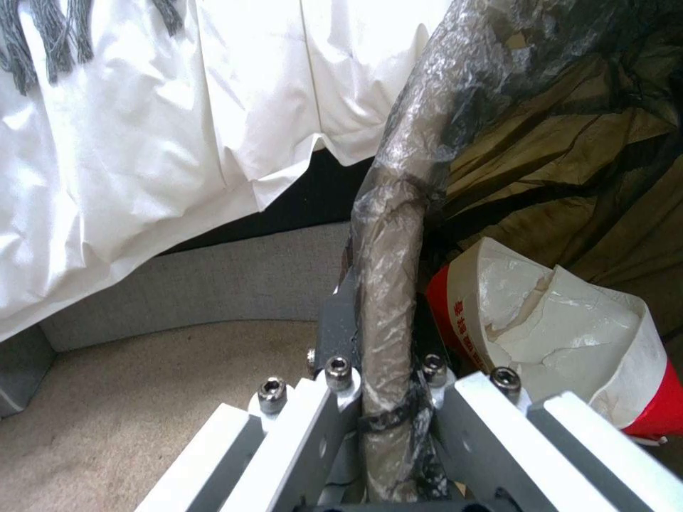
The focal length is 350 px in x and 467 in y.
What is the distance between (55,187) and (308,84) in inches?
14.07

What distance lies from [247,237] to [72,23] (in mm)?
330

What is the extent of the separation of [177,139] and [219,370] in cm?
33.6

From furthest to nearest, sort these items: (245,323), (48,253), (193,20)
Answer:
1. (245,323)
2. (48,253)
3. (193,20)

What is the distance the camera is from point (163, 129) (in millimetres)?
439

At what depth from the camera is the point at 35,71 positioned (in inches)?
15.66

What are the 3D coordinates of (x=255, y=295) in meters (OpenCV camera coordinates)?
(-0.173, 0.055, 0.702)

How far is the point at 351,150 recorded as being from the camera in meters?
0.482

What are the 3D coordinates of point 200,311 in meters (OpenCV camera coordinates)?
(-0.295, 0.083, 0.725)

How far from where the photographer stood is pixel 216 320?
73.5cm

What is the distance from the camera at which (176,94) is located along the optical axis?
427mm

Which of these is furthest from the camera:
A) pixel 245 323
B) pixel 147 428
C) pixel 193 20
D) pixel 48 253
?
pixel 245 323

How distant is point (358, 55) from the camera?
0.399 metres

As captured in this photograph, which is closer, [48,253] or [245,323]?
[48,253]

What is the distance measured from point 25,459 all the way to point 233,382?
1.098 ft

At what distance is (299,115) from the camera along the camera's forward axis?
432mm

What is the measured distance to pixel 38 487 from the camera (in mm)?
522

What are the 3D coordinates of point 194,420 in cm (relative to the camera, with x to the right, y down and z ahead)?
(-24.5, 20.3, 57.6)

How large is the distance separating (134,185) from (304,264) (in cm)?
30.4

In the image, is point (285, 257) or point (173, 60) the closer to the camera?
point (173, 60)

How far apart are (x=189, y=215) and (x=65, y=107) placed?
16.9cm

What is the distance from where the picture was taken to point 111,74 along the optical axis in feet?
1.326

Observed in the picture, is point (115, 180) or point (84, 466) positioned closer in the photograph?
point (115, 180)
